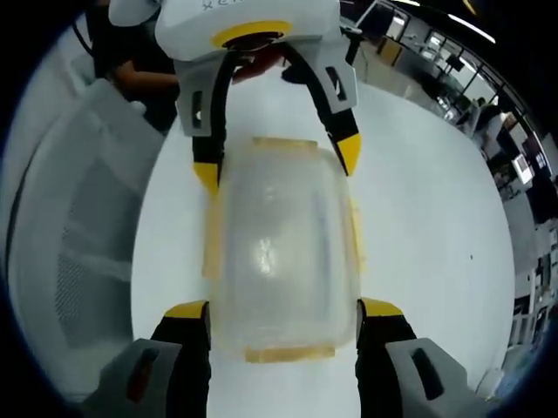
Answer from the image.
Is the camera more than 90 millimeters away from the spot at column 218, row 103? Yes or no?
yes
depth of the spot at column 364, row 169
No need to be exact. Reply in plain English.
The distance from the camera to the spot at column 364, row 169 comes out to 257 millimeters.
Say the depth of the spot at column 362, row 96. No need to be exact. Reply in plain English.
The estimated depth of the spot at column 362, row 96 from the camera is 356 millimeters.
I want to know how far the spot at column 217, row 115 is from the camera. No need to be exact. Reply in plain English.
From where the picture was taken, the spot at column 217, row 115 is about 115 millimeters away.
camera to the spot at column 298, row 285 distance pls
No need to be exact. Reply in plain English.
The spot at column 298, row 285 lies at roughly 159 millimeters from the camera.
Straight-line distance, the spot at column 218, row 103 to the spot at column 269, row 270? No need to be exact. Reply in plain English.
The spot at column 218, row 103 and the spot at column 269, row 270 sit about 145 millimeters from each other.
Could you estimate how far the spot at column 280, row 250 is from the camera? No need to be exact. Reply in plain English.
The camera depth at the spot at column 280, row 250 is 170 millimeters.
Could you estimate how far the spot at column 269, row 270 is from the camera? No need to be exact. Reply in plain English.
As far as I can tell, the spot at column 269, row 270 is 162 millimeters from the camera.
